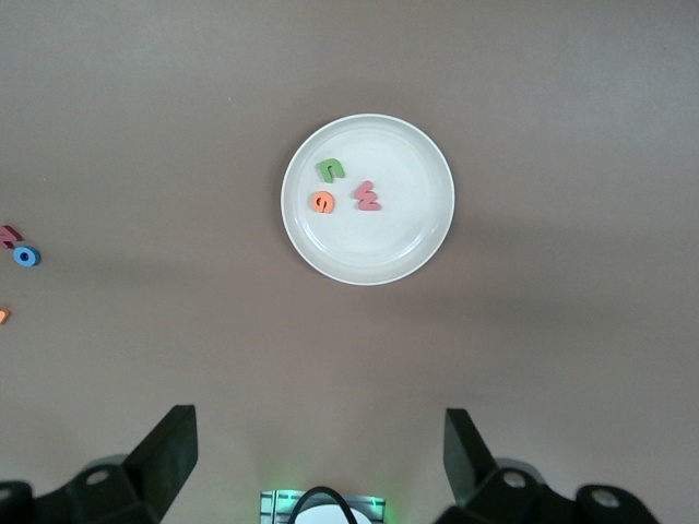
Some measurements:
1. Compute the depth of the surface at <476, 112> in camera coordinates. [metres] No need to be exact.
0.47 m
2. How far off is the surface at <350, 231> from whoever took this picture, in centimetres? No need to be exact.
51 cm
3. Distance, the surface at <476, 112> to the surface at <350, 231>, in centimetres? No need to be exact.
20 cm
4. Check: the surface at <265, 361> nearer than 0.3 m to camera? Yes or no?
No
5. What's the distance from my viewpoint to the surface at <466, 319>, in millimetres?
556 mm
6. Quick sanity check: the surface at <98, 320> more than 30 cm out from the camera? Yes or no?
Yes
